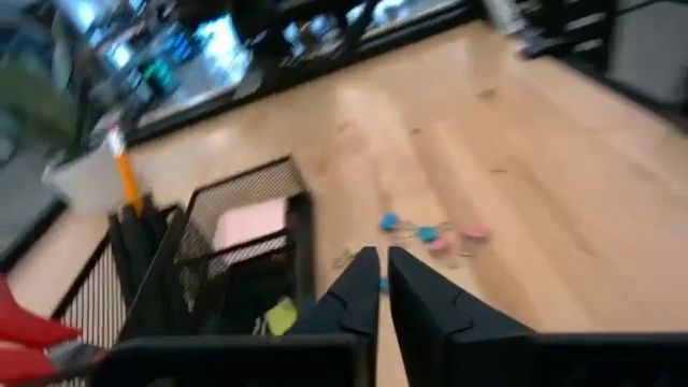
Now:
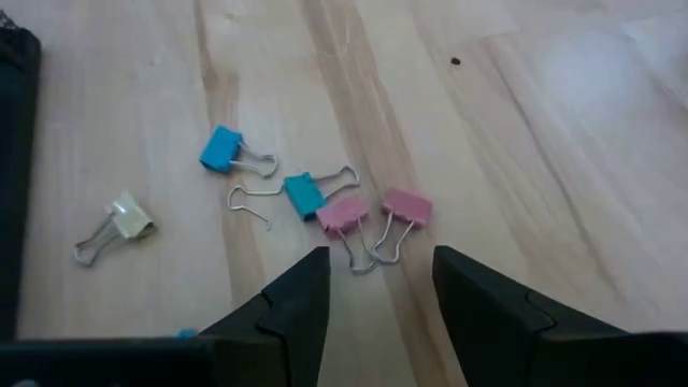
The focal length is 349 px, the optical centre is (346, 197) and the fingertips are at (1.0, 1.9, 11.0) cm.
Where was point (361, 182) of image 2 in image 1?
[452, 226]
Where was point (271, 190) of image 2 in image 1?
[410, 234]
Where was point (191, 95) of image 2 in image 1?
[373, 204]
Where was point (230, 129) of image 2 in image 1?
[390, 213]
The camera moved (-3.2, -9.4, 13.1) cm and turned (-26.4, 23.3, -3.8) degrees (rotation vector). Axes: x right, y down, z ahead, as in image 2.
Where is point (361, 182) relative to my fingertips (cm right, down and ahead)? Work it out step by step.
Match in image 1: (452, 226)
Lens distortion: small
With the camera's turn undone = (452, 226) rotated by (26.4, -23.3, 3.8) degrees = (310, 61)
Disparity in y = 61 - 182 = -121 px
Pixels from centre = 61 - 197 = -136 px
Depth = (focal length * move down - pixels from centre * move ahead) / disparity = (349 * (-9.4) - (-136) * 13.1) / (-121) = (-3280.6 - (-1781.6)) / (-121) = -1499 / (-121) = 12.4 cm
Right of the camera = (x - centre x) * depth / focal length = (361 - 346) * 12.4 / 349 = 0.5 cm
Down from the camera = (y - centre y) * depth / focal length = (182 - 197) * 12.4 / 349 = -0.5 cm
From the fingertips = (right, down, depth) - fingertips = (0.5, -0.5, 12.4) - (1.0, 1.9, 11.0) = (-0.5, -2.4, 1.4) cm
Between the fingers? no
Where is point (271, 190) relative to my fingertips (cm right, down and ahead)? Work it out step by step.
Match in image 1: (410, 234)
Lens distortion: small
With the camera's turn undone = (410, 234) rotated by (26.4, -23.3, 3.8) degrees = (266, 64)
Disparity in y = 64 - 190 = -126 px
Pixels from centre = 64 - 197 = -133 px
Depth = (focal length * move down - pixels from centre * move ahead) / disparity = (349 * (-9.4) - (-133) * 13.1) / (-126) = (-3280.6 - (-1742.3)) / (-126) = -1538.3 / (-126) = 12.2 cm
Right of the camera = (x - centre x) * depth / focal length = (271 - 346) * 12.2 / 349 = -2.6 cm
Down from the camera = (y - centre y) * depth / focal length = (190 - 197) * 12.2 / 349 = -0.2 cm
From the fingertips = (right, down, depth) - fingertips = (-2.6, -0.2, 12.2) - (1.0, 1.9, 11.0) = (-3.6, -2.1, 1.2) cm
Between the fingers? no
